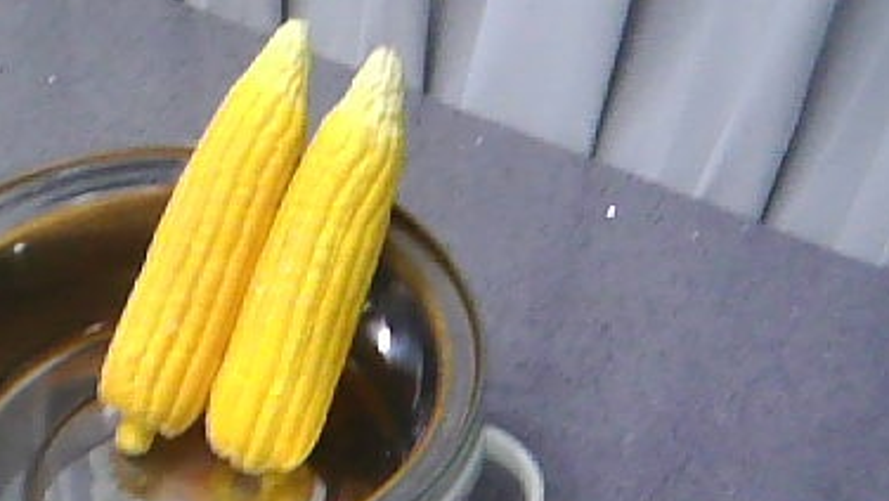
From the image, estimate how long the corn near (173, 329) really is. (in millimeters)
I'd guess 195 millimeters.
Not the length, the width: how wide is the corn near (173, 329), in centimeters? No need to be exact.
Roughly 4 centimeters.
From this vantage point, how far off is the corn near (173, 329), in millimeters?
The depth is 477 millimeters.
